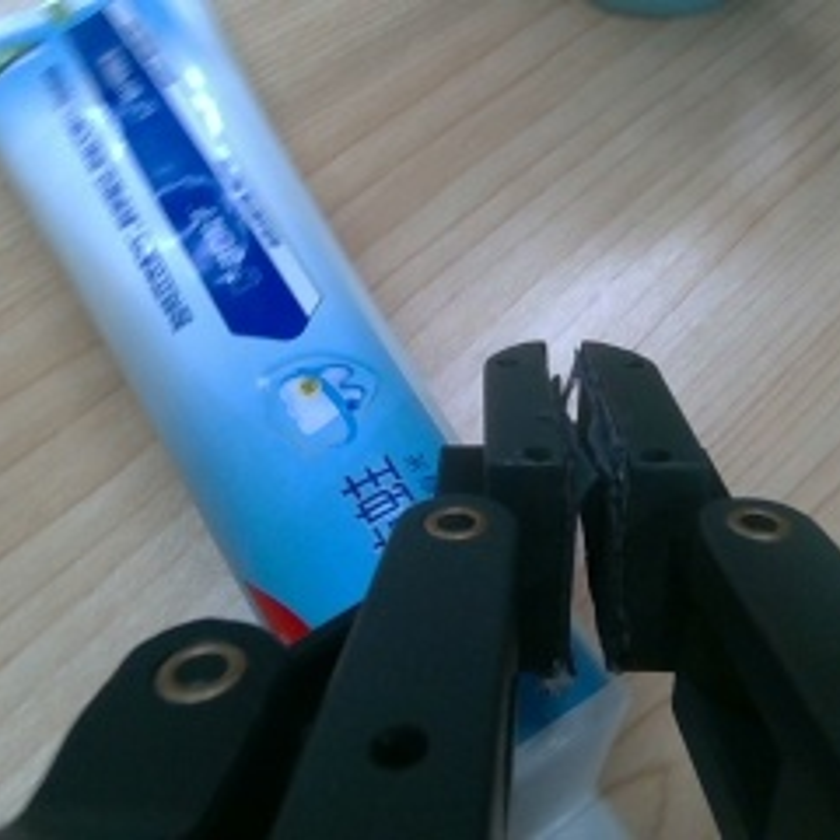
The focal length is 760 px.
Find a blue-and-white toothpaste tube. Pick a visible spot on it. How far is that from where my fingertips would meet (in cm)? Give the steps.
Where the fingertips would meet: pixel (582, 433), depth ~ 11.2 cm
Blue-and-white toothpaste tube: pixel (99, 89), depth ~ 13.9 cm
Forward = object depth - fingertip depth = 13.9 - 11.2 = 2.7 cm
Right of the fingertips ~ -8.6 cm
Down from the fingertips ~ -6.3 cm
Total distance = sqrt(forward**2 + right**2 + down**2) = sqrt(2.7**2 + (-8.6)**2 + (-6.3)**2) = 11.0 cm
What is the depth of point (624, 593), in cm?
8.2
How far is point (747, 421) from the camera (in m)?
0.145
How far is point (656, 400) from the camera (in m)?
0.095
